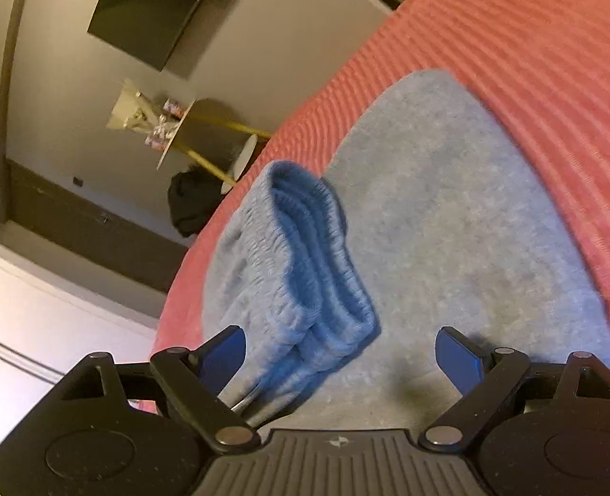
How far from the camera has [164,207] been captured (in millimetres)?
3055

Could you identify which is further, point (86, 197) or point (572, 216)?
point (86, 197)

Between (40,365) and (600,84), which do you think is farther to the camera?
(40,365)

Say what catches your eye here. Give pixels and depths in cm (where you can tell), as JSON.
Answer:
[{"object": "yellow side table", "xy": [211, 139], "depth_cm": 242.9}, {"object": "pants", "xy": [453, 230]}, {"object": "dark bag", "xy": [187, 206], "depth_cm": 241.5}, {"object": "bedspread", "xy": [596, 68], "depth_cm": 14.0}]

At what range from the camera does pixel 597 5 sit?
14.4 cm

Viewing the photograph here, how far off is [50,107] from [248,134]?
1773 mm

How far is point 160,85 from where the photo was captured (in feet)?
7.027

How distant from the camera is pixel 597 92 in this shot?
13.7 centimetres

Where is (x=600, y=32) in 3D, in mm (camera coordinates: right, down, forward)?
(188, -145, 140)

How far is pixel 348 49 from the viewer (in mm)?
1873

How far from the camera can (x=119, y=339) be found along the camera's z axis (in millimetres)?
2010

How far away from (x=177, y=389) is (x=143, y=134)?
2759mm

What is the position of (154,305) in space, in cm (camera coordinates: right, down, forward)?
(-145.5, 54.4, 320.7)

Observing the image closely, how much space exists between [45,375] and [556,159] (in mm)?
2539

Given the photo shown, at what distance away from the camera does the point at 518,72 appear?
0.197 metres

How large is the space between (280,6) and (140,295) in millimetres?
2753

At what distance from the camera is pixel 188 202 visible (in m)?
2.411

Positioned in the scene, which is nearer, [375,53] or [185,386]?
[185,386]
